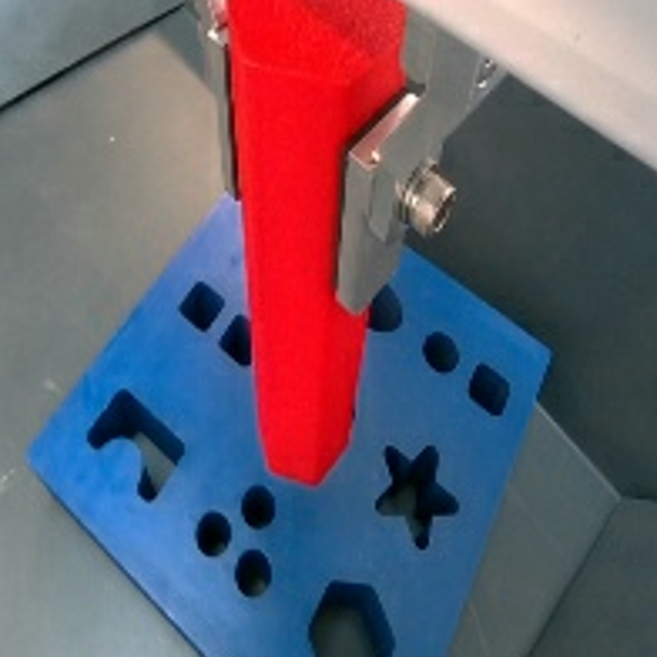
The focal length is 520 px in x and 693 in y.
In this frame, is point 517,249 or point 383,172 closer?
point 383,172

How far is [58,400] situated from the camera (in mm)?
343

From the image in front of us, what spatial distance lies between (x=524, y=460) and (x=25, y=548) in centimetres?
32.7

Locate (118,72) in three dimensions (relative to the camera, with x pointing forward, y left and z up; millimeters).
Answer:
(476, 198, 183)

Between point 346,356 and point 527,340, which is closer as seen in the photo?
point 346,356

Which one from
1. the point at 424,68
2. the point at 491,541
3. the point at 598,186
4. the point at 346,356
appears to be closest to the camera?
the point at 424,68

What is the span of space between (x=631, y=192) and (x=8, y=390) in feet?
1.313

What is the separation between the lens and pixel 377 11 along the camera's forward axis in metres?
0.117

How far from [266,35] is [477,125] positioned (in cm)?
27.0

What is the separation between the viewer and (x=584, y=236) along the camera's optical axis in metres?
0.331

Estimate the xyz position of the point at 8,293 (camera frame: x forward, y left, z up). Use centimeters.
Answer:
(37.1, 24.0, 2.0)

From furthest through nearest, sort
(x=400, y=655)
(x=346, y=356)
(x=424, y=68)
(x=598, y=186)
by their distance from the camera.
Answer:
(x=598, y=186)
(x=400, y=655)
(x=346, y=356)
(x=424, y=68)

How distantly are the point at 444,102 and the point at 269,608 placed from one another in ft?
0.719

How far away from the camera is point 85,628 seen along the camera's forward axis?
0.957 feet

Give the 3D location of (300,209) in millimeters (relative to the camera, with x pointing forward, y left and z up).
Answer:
(131, 7, 22)

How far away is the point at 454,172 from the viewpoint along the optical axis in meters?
0.379

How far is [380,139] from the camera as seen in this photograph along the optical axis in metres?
0.118

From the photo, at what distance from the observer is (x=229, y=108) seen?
0.134 meters

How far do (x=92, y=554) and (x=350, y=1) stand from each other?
0.949ft

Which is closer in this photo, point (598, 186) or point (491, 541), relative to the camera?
point (598, 186)

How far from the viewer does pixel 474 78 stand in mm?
96

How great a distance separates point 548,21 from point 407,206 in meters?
0.049

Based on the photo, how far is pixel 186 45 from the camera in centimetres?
50.1
